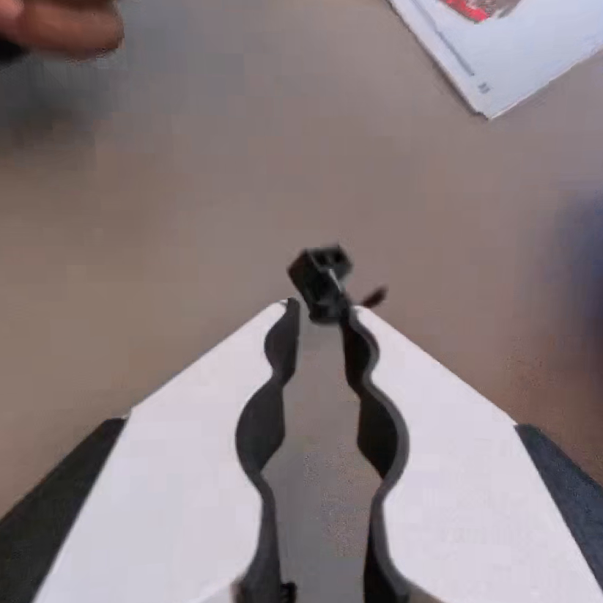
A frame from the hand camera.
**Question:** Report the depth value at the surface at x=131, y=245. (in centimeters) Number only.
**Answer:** 23.2

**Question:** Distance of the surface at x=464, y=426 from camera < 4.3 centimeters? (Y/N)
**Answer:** N

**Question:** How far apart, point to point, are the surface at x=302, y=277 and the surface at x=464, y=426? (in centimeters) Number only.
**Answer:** 7.5

